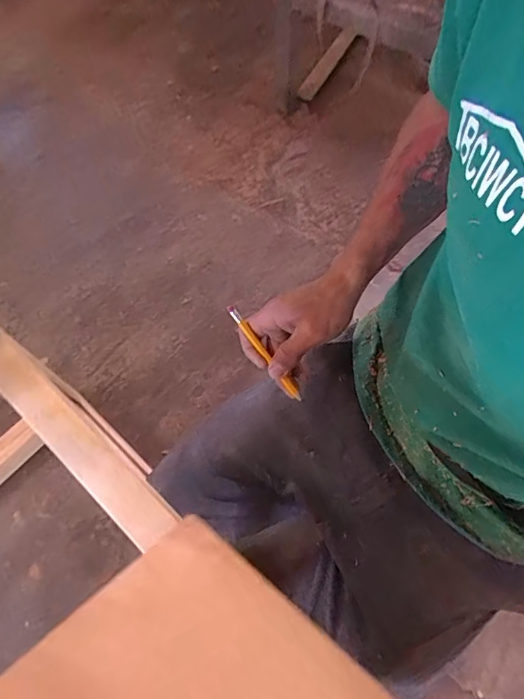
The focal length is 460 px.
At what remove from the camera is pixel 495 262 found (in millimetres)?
308

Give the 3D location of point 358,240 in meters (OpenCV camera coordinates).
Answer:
(0.097, -0.109, 0.461)

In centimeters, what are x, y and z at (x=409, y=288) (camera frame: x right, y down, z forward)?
(15.5, -6.4, 48.1)

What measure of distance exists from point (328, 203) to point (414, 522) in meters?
0.71

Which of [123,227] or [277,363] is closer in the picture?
[277,363]

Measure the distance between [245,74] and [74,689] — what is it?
1301mm

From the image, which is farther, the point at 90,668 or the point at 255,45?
the point at 255,45

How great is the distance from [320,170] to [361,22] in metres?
0.29

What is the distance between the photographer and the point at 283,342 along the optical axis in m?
0.48

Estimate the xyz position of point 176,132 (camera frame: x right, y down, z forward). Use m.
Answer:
(-0.206, -0.521, 1.105)

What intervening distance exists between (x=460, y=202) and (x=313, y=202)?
72.2cm

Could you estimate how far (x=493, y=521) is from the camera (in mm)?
461

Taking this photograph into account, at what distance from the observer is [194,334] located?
0.90 meters

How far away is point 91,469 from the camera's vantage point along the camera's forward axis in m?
0.49

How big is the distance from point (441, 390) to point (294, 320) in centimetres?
15.2

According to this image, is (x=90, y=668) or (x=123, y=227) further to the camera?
(x=123, y=227)

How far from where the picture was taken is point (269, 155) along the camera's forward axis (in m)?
1.07

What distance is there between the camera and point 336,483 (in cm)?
52.7

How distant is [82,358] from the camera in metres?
0.89

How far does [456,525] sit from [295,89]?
40.07 inches

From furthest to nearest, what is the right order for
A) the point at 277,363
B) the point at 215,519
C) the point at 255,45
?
the point at 255,45
the point at 215,519
the point at 277,363

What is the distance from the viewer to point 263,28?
127.5 cm

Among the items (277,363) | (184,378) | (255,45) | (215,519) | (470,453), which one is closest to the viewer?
(470,453)
